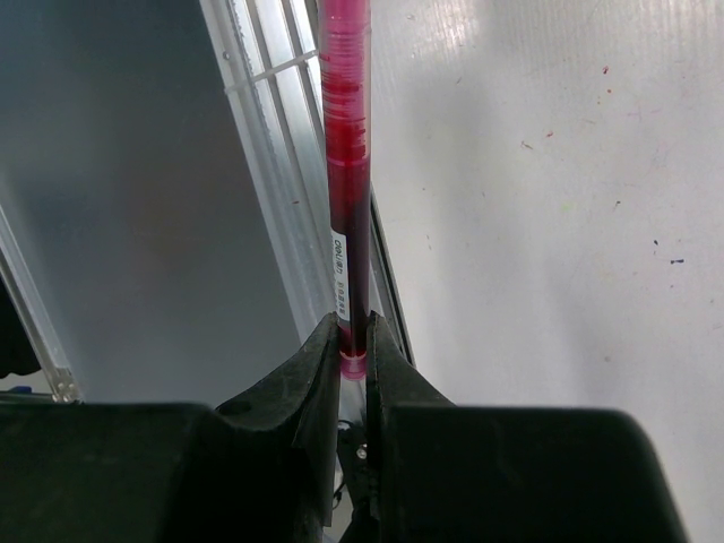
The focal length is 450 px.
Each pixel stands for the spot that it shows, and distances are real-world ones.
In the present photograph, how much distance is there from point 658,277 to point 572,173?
0.080 m

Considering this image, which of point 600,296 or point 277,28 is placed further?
point 277,28

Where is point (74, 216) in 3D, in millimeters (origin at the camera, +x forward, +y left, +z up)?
(496, 334, 59)

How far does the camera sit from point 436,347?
34.4 centimetres

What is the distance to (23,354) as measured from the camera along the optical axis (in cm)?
69.4

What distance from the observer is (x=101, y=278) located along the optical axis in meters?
0.510

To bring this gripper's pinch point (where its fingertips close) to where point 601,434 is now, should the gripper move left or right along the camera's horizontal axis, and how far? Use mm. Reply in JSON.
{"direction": "right", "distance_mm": 22}

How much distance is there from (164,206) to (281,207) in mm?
139

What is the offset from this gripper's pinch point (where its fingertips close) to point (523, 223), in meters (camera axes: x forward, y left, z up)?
(0.136, -0.103, 0.048)

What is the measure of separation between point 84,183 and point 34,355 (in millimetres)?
368

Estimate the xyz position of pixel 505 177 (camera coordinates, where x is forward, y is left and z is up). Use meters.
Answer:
(0.282, -0.085, 0.058)

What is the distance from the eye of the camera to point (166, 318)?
47.9cm

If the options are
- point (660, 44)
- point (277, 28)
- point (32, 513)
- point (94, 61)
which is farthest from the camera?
point (94, 61)

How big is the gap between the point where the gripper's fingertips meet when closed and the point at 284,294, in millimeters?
255

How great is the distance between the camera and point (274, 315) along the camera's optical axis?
407 mm

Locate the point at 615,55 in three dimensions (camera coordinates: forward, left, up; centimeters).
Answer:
(23.7, -13.2, 11.5)

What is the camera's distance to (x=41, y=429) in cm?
3.3

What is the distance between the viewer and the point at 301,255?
1.219ft

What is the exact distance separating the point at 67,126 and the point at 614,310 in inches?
20.82

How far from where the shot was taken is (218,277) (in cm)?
42.4

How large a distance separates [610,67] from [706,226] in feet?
0.337

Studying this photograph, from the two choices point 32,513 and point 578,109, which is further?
point 578,109

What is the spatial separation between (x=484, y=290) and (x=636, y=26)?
0.174m

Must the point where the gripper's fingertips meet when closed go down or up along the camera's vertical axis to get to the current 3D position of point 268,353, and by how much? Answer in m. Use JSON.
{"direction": "down", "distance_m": 0.063}

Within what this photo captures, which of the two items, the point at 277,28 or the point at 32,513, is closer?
the point at 32,513

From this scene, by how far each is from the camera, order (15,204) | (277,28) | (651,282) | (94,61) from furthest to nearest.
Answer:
(15,204) > (94,61) > (277,28) > (651,282)

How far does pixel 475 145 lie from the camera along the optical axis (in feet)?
0.930
